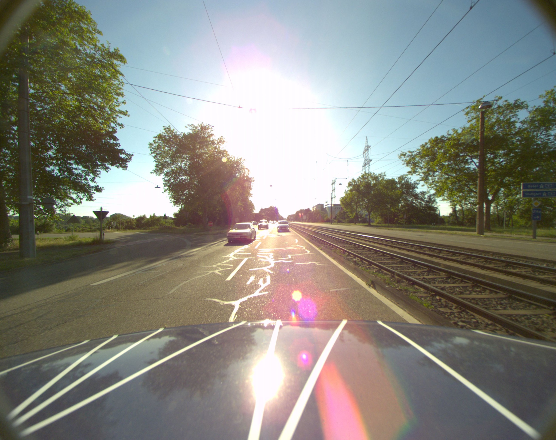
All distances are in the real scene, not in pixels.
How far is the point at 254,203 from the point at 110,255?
6797 cm

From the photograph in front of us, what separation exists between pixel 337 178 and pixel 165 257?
52.9 feet

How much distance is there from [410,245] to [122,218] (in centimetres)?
6048

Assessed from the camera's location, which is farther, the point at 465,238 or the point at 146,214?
the point at 146,214

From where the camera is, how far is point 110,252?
13.0 m

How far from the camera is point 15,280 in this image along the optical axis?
6.52m

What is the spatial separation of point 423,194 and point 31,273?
77109 mm

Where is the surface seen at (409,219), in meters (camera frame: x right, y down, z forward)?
(43.58, -0.78, 65.27)

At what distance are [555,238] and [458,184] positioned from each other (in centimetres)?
843

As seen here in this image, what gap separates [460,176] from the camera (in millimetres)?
22221

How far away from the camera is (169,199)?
3579cm

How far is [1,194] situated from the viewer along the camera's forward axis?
12.8m

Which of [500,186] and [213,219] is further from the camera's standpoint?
[213,219]

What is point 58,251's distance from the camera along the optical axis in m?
13.4

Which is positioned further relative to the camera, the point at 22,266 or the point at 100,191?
the point at 100,191

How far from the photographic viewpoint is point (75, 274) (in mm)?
6983

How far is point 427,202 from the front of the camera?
56.7 metres

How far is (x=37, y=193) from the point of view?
11.9 meters

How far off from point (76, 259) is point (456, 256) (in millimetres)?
18754

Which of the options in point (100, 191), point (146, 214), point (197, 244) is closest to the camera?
point (197, 244)

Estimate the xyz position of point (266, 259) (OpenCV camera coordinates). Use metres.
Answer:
(-0.53, 1.60, 8.45)

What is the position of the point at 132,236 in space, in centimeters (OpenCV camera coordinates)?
(-2000, 188, 2673)

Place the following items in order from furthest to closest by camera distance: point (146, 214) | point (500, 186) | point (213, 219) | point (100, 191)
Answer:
point (213, 219)
point (146, 214)
point (500, 186)
point (100, 191)
